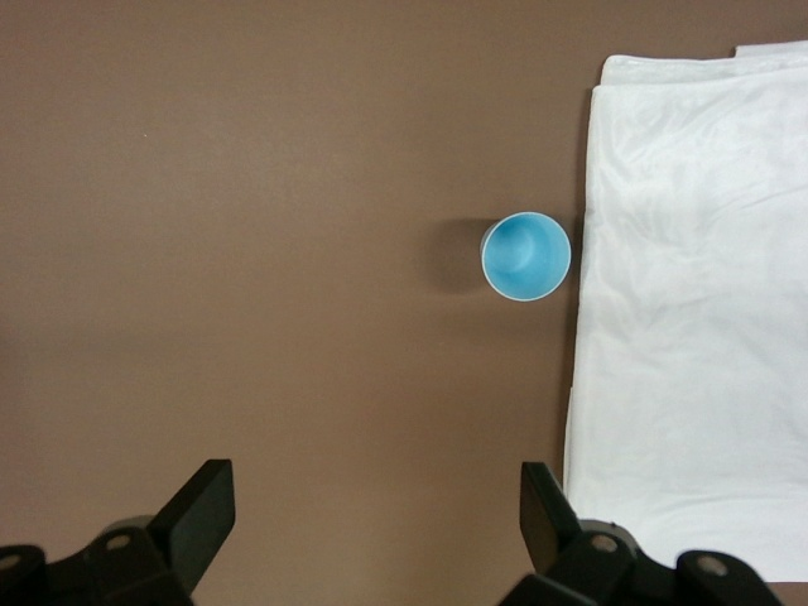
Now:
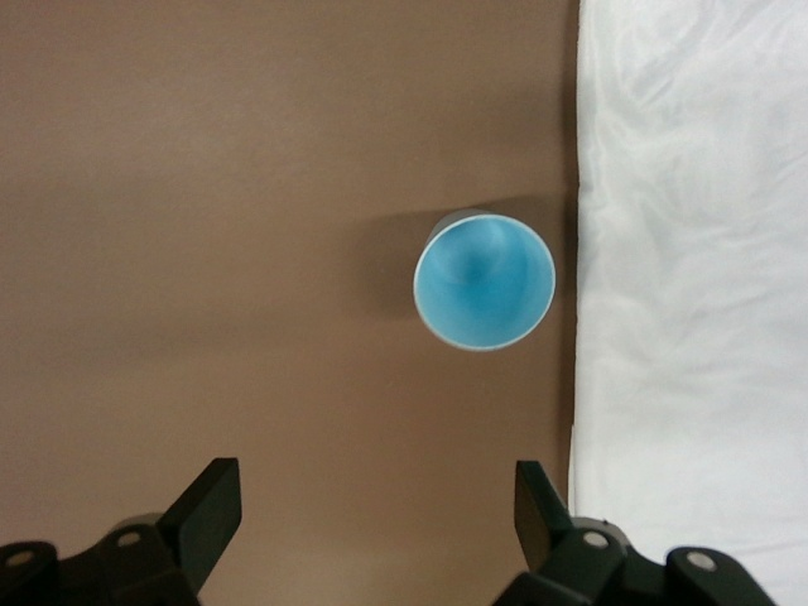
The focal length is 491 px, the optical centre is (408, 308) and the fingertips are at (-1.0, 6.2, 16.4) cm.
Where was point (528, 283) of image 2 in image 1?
[552, 261]
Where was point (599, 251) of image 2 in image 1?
[596, 255]
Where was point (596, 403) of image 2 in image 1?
[589, 366]
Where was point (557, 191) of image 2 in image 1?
[570, 214]
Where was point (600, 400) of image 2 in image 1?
[592, 364]
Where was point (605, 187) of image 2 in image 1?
[602, 212]
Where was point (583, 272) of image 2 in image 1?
[585, 268]
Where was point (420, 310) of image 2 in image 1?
[485, 274]
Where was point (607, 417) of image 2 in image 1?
[597, 379]
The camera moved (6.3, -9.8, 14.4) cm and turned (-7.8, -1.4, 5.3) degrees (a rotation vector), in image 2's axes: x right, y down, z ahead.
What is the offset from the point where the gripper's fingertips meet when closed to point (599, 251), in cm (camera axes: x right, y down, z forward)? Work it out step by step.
Match in image 1: (596, 255)
Lens distortion: small
With the camera's turn undone = (596, 255) rotated by (7.8, 1.4, -5.3) degrees = (606, 167)
Parallax in y = 167 - 251 = -84 px
Pixels from centre = 167 - 308 = -141 px
Depth = (focal length · move down - pixels from centre · move ahead) / parallax = (491 · (-9.8) - (-141) · 14.4) / (-84) = (-4811.8 - (-2030.4)) / (-84) = -2781.4 / (-84) = 33.1 cm
Right of the camera = (x - centre x) · depth / focal length = (599 - 408) · 33.1 / 491 = 12.9 cm
Down from the camera = (y - centre y) · depth / focal length = (251 - 308) · 33.1 / 491 = -3.8 cm
Offset = (right, down, depth) - fingertips = (12.9, -3.8, 33.1) - (-1.0, 6.2, 16.4) = (13.9, -10.0, 16.7) cm
Between the fingers? no
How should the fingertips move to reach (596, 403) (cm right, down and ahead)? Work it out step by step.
Match in image 1: (589, 366)
Lens distortion: small
With the camera's turn undone = (589, 366) rotated by (7.8, 1.4, -5.3) degrees = (603, 282)
Parallax in y = 282 - 403 = -121 px
Pixels from centre = 282 - 308 = -26 px
Depth = (focal length · move down - pixels from centre · move ahead) / parallax = (491 · (-9.8) - (-26) · 14.4) / (-121) = (-4811.8 - (-374.4)) / (-121) = -4437.4 / (-121) = 36.7 cm
Right of the camera = (x - centre x) · depth / focal length = (596 - 408) · 36.7 / 491 = 14.1 cm
Down from the camera = (y - centre y) · depth / focal length = (403 - 308) · 36.7 / 491 = 7.1 cm
Offset = (right, down, depth) - fingertips = (14.1, 7.1, 36.7) - (-1.0, 6.2, 16.4) = (15.1, 0.9, 20.3) cm
Between the fingers? no
